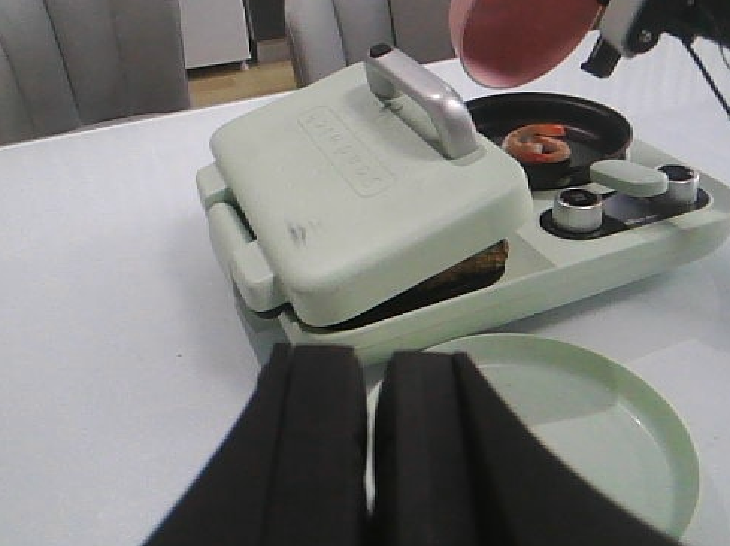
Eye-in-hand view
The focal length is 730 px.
Input: Would you say pixel [124, 78] sits under 900 mm away from the camera?
Output: no
Input: What's the z-distance of pixel [70, 485] from the camera (millimetres)? Number only.
Output: 437
Input: Is pixel [617, 331] nearer to the camera than pixel [360, 509], or the other way round?
Output: pixel [360, 509]
